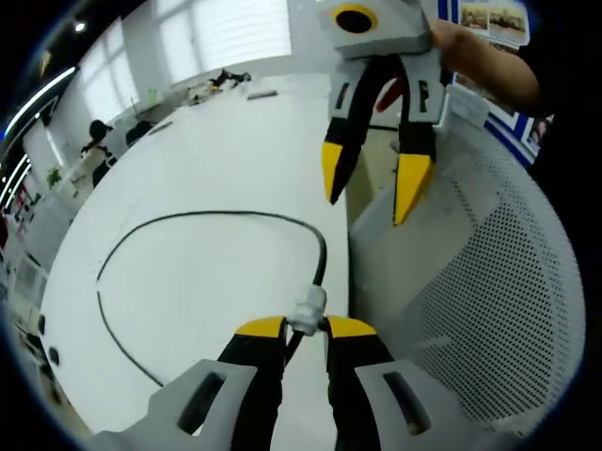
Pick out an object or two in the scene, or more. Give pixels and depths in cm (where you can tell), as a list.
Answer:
- gland (309, 308): 10.9 cm
- white mesh chair (489, 311)

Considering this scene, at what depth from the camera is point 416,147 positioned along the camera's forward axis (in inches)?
3.92

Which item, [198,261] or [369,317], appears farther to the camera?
[198,261]

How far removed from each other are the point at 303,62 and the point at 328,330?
7.297 ft

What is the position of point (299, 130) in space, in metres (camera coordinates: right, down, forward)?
(-0.013, -0.301, 0.565)

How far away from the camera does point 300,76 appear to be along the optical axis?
4.156ft

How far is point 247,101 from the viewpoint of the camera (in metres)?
0.87

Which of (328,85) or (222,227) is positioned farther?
(328,85)

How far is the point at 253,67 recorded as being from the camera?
1526 millimetres

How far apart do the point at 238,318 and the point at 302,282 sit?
0.10m

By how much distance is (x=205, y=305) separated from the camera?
25.5cm

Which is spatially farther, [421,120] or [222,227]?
[222,227]

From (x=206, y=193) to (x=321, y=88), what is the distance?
94.0cm

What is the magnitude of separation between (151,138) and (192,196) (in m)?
0.77

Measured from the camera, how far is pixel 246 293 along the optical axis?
26.7 centimetres

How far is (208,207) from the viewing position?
1.247 ft

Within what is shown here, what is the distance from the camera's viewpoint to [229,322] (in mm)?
240

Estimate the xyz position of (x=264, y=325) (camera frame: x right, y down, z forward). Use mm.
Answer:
(-20, 51, 94)
